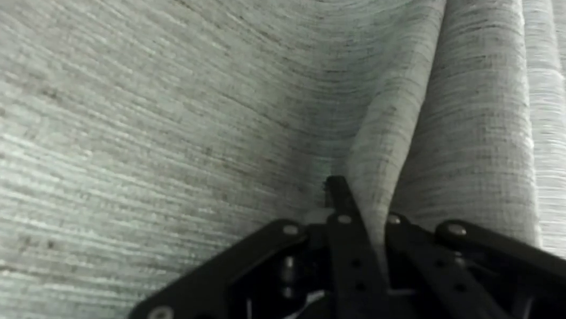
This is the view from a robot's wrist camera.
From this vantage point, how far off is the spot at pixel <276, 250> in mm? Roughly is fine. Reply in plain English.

The camera is separated from the spot at pixel <276, 250> by 111 mm.

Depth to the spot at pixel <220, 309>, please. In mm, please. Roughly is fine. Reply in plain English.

In camera coordinates, the spot at pixel <220, 309> has a depth of 90 mm.

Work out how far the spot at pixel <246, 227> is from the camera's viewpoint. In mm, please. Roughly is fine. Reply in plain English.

Measured from the camera, the spot at pixel <246, 227> is 175 mm away.

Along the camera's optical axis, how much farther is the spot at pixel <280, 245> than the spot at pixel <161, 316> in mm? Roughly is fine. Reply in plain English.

Subtracting the depth of the spot at pixel <161, 316> from that of the spot at pixel <280, 245> gives 27 mm.

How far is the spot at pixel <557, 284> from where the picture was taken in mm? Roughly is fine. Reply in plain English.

The camera sees the spot at pixel <557, 284> at a depth of 99 mm.

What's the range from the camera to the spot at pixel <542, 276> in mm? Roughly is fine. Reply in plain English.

In camera coordinates, the spot at pixel <542, 276> has a depth of 102 mm.

